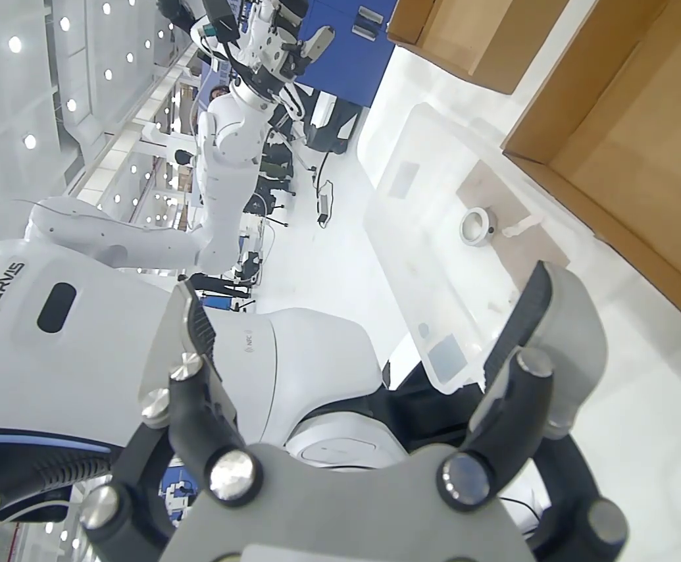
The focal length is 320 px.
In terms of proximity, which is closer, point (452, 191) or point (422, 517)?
point (422, 517)

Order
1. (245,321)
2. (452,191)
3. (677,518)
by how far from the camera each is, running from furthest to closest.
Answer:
(245,321) → (452,191) → (677,518)

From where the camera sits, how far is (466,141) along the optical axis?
329 millimetres

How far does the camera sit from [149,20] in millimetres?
4740

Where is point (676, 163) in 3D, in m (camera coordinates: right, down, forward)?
(0.259, -0.090, 0.220)

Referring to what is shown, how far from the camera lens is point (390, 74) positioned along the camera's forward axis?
2.081ft

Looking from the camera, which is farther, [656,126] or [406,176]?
[406,176]

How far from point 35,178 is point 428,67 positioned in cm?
520.4

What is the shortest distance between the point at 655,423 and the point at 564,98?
0.915ft

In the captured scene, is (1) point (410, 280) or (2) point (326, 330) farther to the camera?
(2) point (326, 330)

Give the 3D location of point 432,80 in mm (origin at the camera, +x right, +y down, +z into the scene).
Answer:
(161, -339, 505)

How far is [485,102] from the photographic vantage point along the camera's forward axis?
402 millimetres

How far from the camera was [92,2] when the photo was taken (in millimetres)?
3588

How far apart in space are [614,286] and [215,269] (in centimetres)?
72.2

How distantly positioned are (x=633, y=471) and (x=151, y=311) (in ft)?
1.71

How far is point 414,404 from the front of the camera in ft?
3.01

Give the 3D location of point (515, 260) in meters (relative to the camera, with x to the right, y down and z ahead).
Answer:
(0.202, -0.024, 0.351)

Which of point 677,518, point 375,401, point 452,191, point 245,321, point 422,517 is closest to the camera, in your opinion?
point 422,517

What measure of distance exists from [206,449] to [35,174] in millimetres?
5416

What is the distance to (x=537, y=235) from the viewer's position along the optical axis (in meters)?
0.33

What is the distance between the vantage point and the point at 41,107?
346.1 cm

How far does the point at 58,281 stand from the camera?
0.36m

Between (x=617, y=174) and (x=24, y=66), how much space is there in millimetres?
5103
